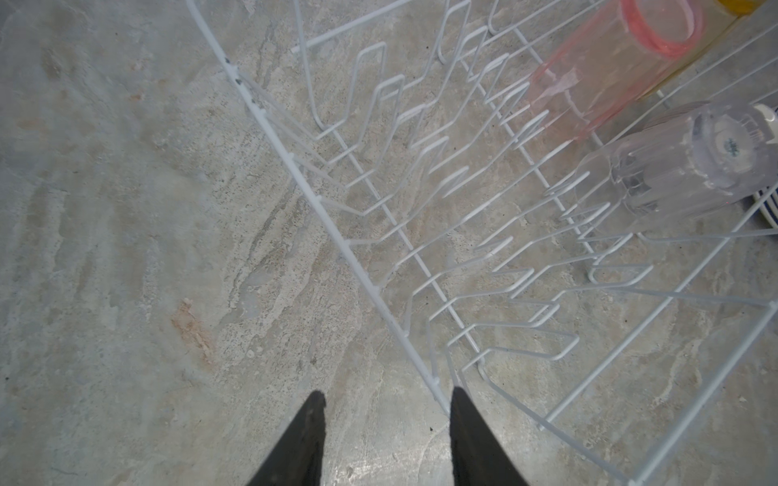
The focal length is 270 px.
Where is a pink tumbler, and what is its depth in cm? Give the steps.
Pixel: (617, 56)
Endpoints: (584, 24), (646, 89)
Span in the image = √((646 − 584)² + (89 − 24)²) = 90 px
True span ≈ 6.8 cm
Distance = focal length × true span ÷ span in the image = 270 × 6.8 ÷ 90 = 20.4 cm
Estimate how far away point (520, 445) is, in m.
0.244
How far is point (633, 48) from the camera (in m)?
0.190
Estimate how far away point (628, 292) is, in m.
0.285
